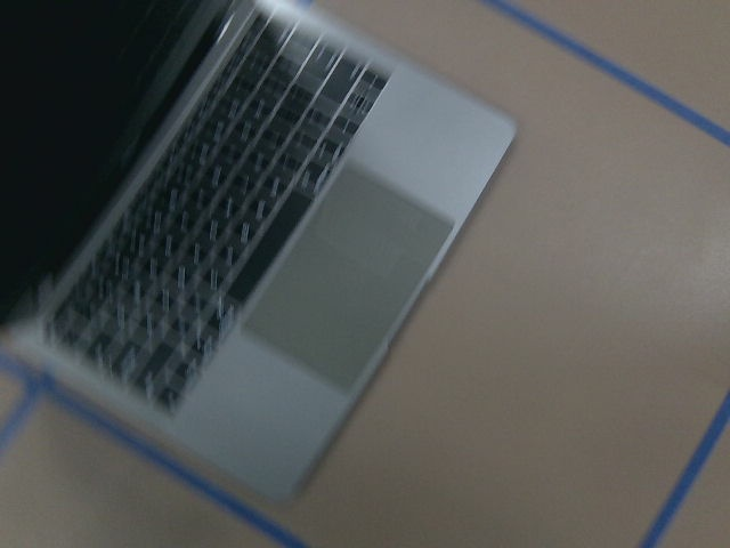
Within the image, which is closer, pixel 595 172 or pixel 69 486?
pixel 69 486

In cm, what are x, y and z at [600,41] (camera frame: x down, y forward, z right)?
(-16.9, 38.0, 17.0)

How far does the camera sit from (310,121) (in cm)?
35.9

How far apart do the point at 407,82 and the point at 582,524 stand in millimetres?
319

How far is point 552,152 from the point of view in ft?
1.218

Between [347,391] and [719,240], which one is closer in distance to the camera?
[347,391]

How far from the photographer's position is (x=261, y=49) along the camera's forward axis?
0.362 metres

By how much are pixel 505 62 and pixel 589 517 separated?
0.316 metres

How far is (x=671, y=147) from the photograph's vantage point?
375mm

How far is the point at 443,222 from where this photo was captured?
359 mm

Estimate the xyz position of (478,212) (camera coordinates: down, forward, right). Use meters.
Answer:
(-0.044, 0.364, 0.078)

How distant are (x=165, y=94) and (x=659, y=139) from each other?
34.3 cm

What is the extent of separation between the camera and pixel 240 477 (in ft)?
1.116

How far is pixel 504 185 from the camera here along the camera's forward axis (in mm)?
367

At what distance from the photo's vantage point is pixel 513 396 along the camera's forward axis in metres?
0.355

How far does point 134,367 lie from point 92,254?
7.9cm

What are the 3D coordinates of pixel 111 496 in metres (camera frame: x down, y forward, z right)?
(0.140, 0.336, -0.162)

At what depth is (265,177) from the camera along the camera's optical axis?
0.355 m

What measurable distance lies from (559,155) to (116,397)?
0.339 metres

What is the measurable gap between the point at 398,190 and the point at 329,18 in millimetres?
131

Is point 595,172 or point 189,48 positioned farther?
point 595,172
